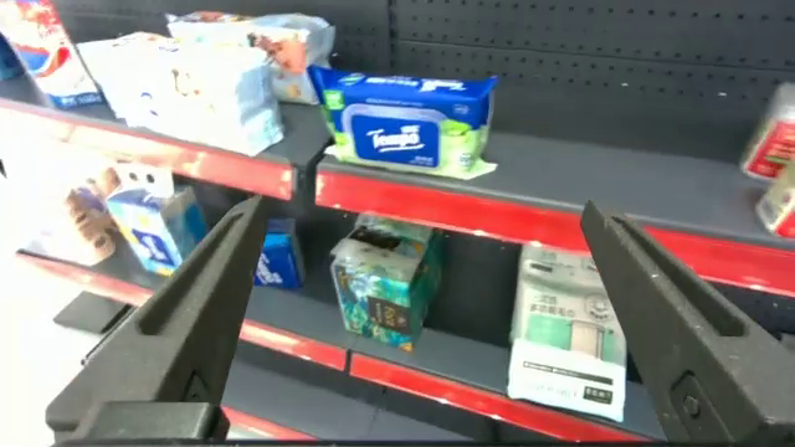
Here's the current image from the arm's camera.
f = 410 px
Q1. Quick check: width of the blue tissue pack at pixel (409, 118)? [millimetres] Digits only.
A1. 95

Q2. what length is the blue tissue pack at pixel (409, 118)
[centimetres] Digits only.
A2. 16.8

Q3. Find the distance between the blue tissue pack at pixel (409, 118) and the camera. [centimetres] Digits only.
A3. 40.3

